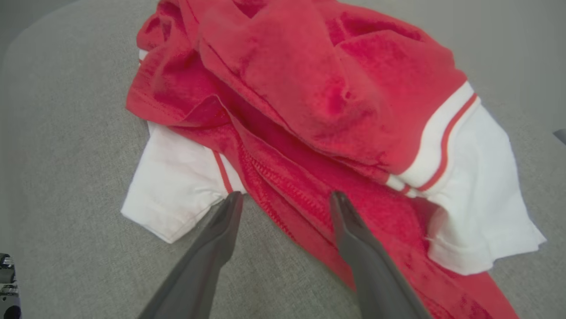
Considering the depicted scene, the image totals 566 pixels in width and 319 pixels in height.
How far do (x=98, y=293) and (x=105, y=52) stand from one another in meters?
0.223

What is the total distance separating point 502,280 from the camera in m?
0.115

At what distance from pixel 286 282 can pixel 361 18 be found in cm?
15.4

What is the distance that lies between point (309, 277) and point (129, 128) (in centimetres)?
17.5

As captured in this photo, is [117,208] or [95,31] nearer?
[117,208]

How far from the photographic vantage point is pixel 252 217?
0.140 m

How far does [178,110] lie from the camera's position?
0.139 meters

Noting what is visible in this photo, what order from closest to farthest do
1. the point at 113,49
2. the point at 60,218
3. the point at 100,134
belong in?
the point at 60,218
the point at 100,134
the point at 113,49

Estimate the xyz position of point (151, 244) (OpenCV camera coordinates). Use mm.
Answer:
(-83, 42, 136)

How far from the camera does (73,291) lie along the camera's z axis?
0.419ft

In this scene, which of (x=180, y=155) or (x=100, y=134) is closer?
(x=180, y=155)

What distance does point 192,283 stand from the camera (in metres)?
0.062

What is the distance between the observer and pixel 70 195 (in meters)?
0.153

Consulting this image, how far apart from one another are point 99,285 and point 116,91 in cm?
15.9

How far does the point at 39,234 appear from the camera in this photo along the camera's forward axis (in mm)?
143

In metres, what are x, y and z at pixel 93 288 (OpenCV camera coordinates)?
(-0.115, 0.067, 0.128)

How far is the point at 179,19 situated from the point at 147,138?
3.55 inches

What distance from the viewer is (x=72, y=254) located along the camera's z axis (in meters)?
0.136

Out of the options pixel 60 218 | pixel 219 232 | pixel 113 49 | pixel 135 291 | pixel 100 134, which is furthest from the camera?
pixel 113 49

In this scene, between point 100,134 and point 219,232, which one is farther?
point 100,134

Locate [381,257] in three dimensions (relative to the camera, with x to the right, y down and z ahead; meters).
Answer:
(0.032, 0.026, 0.070)

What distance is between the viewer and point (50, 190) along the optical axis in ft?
0.511

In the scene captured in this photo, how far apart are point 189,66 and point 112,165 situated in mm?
100
